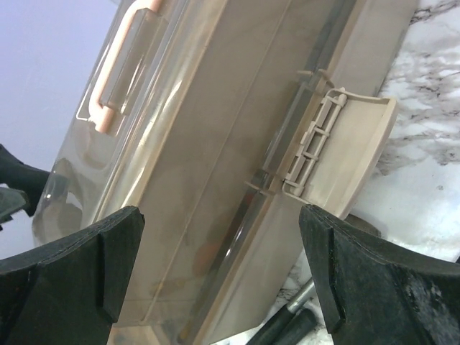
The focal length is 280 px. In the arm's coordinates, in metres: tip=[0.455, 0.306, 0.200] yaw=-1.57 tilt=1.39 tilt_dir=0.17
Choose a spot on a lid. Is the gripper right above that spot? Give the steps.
Lid: at (341, 145)
Where the gripper would land: (354, 252)
Offset right in the image ≈ 0.041 m, after correcting for the viewing angle (in raw pixels, the point is left of the landing spot)
Offset up in the image ≈ 0.058 m
Image right, in the arm's axes = (cos(yaw), sin(yaw)) = (cos(-1.57), sin(-1.57)) = (0.001, -1.000)
Image up, in the arm's axes = (-sin(yaw), cos(yaw)) = (1.000, 0.001)
Move = offset right × image right + offset up × image up = 0.041 × (0.001, -1.000) + 0.058 × (1.000, 0.001) = (0.058, -0.041) m
New position = tip + move = (0.455, 0.306) + (0.058, -0.041) = (0.513, 0.265) m
Length of the move = √(0.058² + (-0.041)²) = 0.071 m
Lined up (within 0.02 m)? 0.071 ≥ 0.02, so no
